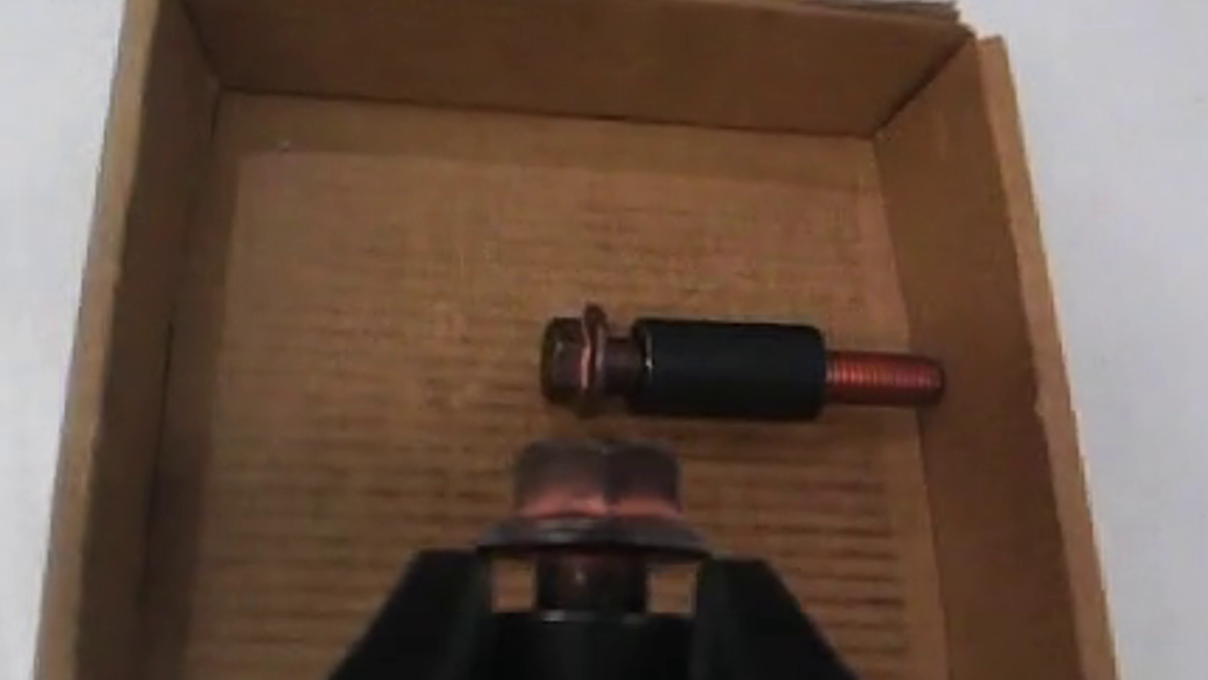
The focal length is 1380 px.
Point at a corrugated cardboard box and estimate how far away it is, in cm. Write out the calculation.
Pixel: (141, 403)
Edges: (62, 431), (1073, 424)
Size in the image = sqrt((1073 - 62)**2 + (431 - 424)**2) = 1011 px
Real size ~ 15.9 cm
Distance from the camera = focal length * real size / size in the image = 1380 * 15.9 / 1011 = 21.7 cm
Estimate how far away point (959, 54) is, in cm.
26.6
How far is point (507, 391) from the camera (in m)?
0.259
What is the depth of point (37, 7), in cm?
28.1
